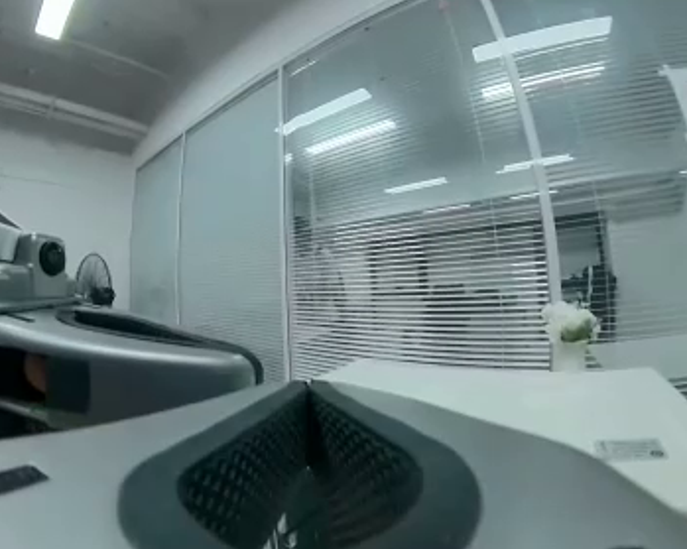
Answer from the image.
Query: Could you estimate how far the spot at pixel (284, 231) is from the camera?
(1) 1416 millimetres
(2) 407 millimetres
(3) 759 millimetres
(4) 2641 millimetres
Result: (1)
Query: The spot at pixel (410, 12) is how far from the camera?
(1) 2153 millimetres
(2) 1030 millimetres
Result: (2)
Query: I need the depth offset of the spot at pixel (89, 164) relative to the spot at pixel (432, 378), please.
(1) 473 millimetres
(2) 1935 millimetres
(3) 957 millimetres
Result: (2)
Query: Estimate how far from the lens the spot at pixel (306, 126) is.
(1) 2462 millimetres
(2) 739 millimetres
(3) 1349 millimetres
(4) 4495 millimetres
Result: (3)
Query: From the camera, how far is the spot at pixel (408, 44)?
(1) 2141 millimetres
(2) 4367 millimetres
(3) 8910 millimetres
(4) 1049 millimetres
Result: (4)
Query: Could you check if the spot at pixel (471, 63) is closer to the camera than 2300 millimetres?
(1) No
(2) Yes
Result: (2)
